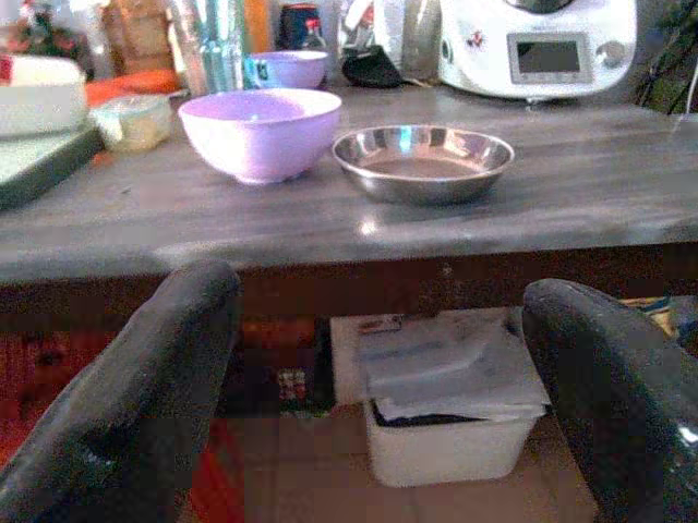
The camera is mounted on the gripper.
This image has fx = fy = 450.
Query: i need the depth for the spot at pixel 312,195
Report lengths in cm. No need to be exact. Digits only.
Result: 38
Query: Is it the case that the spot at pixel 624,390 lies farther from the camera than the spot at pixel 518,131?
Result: nope
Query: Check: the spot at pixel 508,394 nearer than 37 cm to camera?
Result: nope
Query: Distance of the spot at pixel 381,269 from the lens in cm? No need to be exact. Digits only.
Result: 32
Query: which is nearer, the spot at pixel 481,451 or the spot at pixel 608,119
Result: spot at pixel 608,119
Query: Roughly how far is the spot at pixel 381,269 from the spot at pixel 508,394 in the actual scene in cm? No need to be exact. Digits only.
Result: 58
